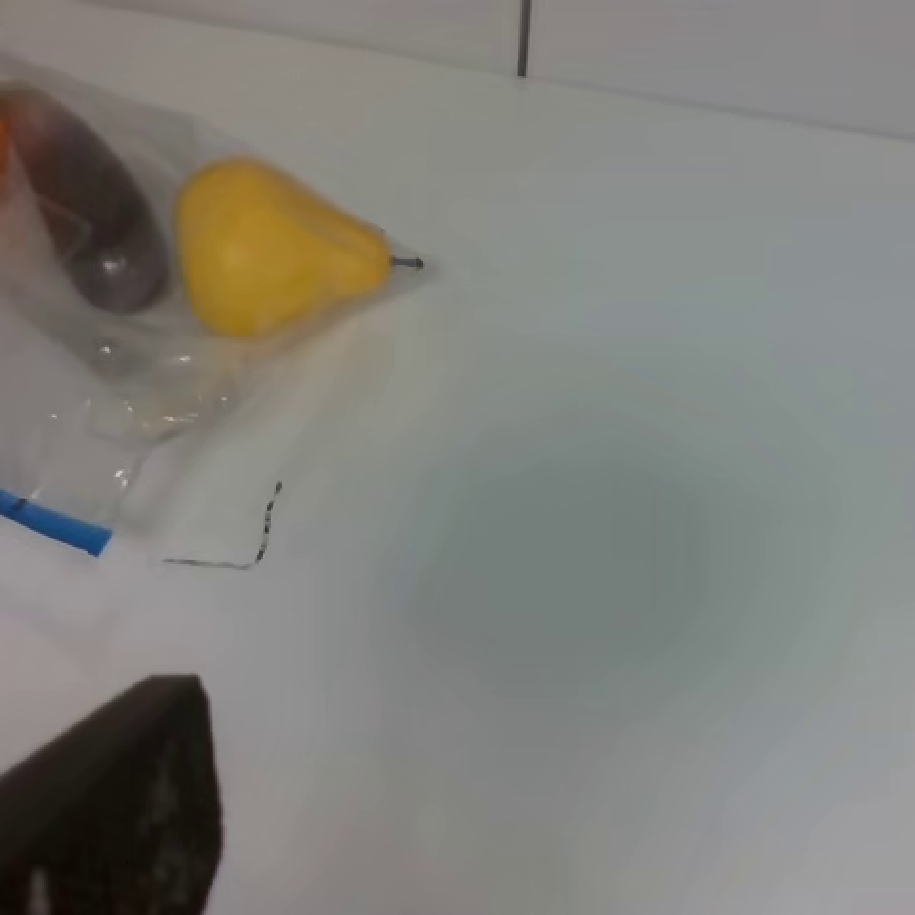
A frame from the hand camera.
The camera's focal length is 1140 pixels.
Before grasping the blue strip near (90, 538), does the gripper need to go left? Yes
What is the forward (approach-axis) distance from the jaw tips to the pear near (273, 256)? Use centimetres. 40.1 cm
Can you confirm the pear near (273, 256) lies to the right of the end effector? No
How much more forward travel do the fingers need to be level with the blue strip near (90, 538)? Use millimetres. 284 mm
